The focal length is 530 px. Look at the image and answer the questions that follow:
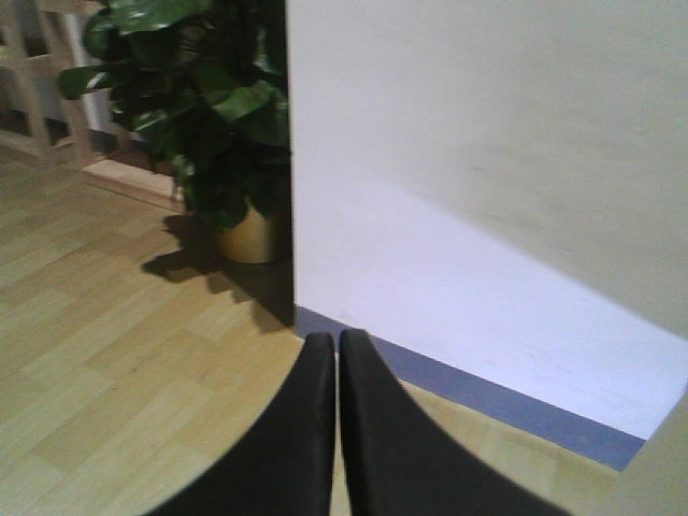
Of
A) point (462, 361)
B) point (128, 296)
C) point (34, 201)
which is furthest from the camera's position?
point (34, 201)

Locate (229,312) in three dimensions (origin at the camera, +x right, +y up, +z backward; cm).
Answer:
(-31.9, -23.9, -164.7)

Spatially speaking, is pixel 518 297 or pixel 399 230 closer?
pixel 518 297

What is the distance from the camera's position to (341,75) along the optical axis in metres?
1.126

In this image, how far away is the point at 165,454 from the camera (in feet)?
3.903

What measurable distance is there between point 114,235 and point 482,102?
1589 mm

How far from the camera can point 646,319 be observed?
2.936 ft

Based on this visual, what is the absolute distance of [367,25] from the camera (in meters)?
0.923

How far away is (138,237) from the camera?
203.2 centimetres

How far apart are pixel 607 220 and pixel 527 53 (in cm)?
29.9

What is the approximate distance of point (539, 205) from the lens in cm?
89.0

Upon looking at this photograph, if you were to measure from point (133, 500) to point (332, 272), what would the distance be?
0.666 meters

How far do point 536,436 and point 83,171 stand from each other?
7.098 feet

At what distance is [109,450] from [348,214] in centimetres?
75.6

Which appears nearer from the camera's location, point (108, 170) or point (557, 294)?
point (557, 294)

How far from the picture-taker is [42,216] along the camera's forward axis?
2.147m

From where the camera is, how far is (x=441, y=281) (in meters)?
0.981

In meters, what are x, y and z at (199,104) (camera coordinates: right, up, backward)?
(-0.363, 0.355, -1.454)

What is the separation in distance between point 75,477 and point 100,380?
29.3 cm

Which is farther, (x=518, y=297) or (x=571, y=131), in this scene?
(x=518, y=297)

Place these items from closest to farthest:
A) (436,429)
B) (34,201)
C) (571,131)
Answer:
(436,429) → (571,131) → (34,201)

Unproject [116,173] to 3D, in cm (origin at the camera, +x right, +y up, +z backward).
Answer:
(-96.1, 27.4, -238.1)

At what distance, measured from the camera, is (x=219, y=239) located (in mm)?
1882
